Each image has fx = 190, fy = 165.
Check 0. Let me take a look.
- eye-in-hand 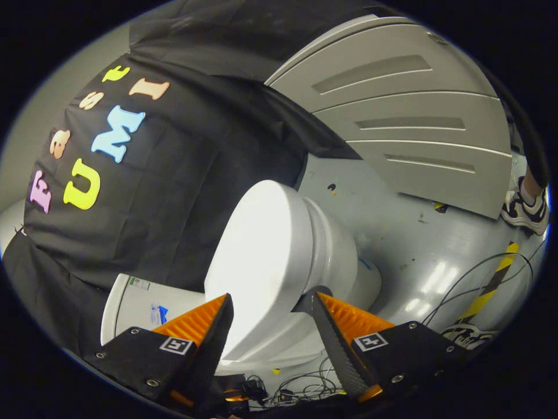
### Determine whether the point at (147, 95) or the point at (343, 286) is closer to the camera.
point at (343, 286)

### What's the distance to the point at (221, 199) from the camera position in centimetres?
114.3

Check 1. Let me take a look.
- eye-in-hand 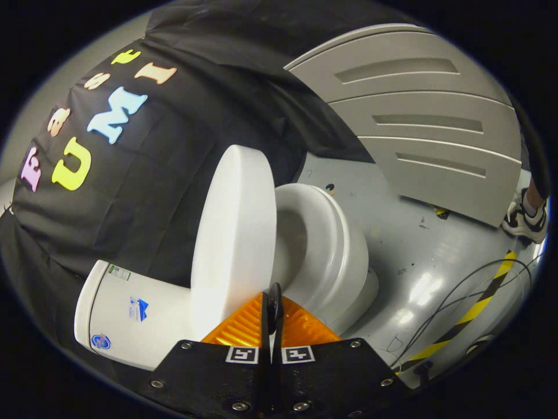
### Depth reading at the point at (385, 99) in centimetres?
23.8

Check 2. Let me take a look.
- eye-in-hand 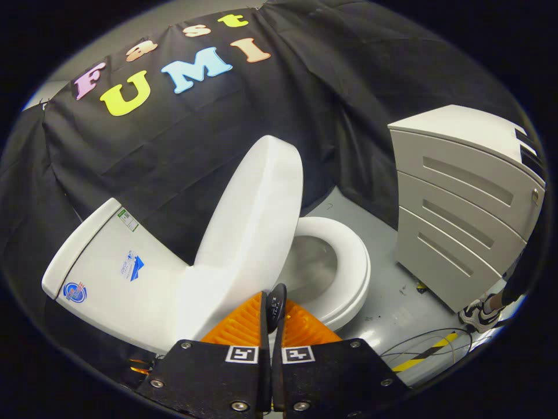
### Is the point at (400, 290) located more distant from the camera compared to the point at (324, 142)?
no

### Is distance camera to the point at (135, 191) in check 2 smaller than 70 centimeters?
no

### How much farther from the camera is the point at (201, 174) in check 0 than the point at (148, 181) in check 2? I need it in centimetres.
19.1

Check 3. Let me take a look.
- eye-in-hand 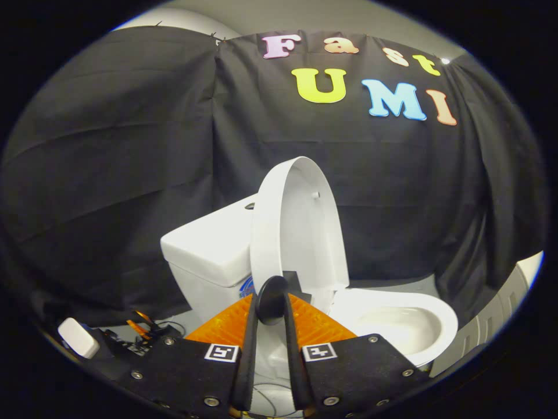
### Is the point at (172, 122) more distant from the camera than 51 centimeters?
yes

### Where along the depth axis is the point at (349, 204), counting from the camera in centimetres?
101.0

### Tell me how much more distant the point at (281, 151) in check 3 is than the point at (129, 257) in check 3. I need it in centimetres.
39.2

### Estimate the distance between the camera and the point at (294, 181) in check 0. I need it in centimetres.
139.3

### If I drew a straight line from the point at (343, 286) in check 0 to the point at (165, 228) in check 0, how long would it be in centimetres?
106.3

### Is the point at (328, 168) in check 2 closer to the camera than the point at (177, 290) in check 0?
no

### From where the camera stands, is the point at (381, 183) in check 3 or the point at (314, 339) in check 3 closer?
point at (314, 339) in check 3

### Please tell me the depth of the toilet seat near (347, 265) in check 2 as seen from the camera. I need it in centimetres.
32.9

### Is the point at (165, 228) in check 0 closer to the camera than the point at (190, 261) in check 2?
yes

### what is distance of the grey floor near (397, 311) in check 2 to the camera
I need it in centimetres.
50.8

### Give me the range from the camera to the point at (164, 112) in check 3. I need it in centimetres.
66.0

